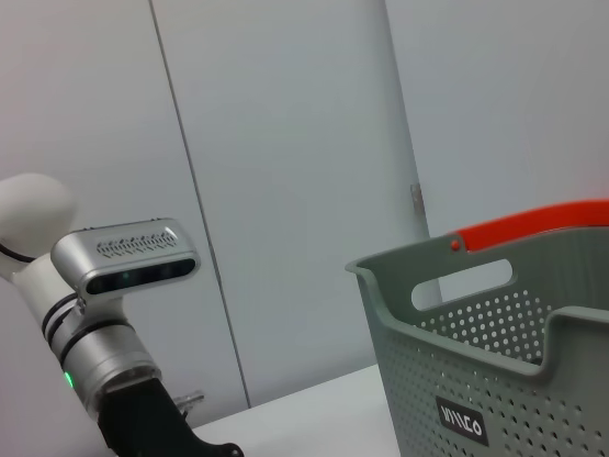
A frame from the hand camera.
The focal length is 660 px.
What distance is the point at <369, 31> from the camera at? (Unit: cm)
around 90.7 cm
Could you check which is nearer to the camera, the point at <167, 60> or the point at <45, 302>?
the point at <45, 302>
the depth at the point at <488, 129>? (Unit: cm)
around 77.0 cm
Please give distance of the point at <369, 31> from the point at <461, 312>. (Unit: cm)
around 44.8 cm
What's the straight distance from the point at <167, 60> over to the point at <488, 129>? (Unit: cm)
around 39.8 cm
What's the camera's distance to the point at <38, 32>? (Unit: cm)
around 78.3 cm
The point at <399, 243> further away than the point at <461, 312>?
yep
